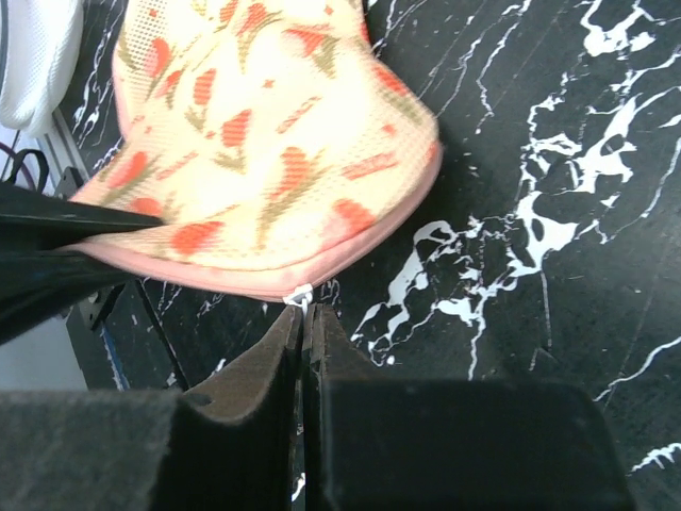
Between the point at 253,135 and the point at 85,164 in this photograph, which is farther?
the point at 85,164

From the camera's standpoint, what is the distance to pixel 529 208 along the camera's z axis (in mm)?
201

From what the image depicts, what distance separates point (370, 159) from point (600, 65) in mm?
109

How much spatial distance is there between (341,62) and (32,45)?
479 millimetres

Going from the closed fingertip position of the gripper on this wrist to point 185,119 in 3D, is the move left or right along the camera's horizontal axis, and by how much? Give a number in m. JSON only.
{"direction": "left", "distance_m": 0.065}

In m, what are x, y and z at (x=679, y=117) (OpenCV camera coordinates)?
(0.125, -0.051, 0.172)

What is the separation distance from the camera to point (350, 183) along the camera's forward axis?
163 mm

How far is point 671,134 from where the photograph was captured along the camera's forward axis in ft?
0.566

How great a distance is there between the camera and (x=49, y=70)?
49.6 cm

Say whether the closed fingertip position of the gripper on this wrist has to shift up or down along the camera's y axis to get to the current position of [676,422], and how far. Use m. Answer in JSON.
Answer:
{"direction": "down", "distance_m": 0.040}

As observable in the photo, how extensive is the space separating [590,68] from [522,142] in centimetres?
3.8

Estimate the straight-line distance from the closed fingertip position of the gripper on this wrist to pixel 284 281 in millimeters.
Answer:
14

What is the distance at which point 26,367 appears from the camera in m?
0.542

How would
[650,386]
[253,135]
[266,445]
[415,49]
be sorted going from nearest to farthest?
[266,445]
[650,386]
[253,135]
[415,49]

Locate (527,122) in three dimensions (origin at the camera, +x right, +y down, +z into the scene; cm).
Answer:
(8.3, -5.9, 20.6)

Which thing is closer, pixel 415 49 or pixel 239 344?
pixel 415 49

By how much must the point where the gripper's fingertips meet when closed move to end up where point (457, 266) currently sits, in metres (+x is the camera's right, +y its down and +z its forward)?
(0.066, -0.013, 0.069)

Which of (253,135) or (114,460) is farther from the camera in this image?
(253,135)

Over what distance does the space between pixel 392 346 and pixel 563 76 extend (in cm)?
14.6

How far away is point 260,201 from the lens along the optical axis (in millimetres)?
178

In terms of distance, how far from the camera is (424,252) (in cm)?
23.0

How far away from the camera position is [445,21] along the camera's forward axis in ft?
0.782

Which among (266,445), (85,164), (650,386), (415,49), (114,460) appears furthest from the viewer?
(85,164)

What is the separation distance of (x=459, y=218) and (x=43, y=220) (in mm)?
169

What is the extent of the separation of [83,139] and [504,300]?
0.496 metres

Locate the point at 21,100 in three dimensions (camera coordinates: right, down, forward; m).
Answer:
(-0.358, -0.174, 0.507)

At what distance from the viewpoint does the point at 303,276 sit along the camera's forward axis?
0.155 metres
